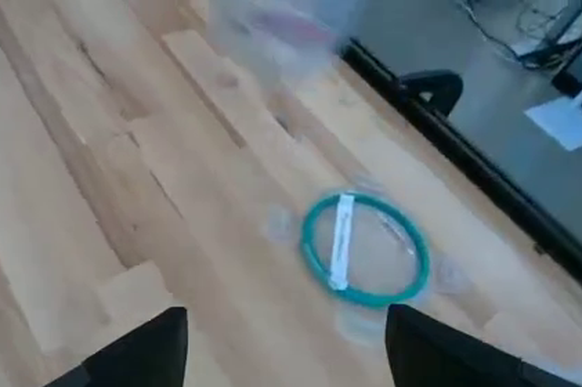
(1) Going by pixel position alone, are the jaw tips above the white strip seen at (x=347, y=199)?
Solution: No.
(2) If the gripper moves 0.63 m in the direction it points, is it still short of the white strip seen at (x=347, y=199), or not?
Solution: No.
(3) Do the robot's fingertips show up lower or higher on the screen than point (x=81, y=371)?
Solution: Higher.
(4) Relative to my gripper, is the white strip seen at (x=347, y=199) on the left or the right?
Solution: Right.
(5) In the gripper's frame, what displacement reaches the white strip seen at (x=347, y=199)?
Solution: 0.072 m right; 0.037 m down; 0.271 m forward.
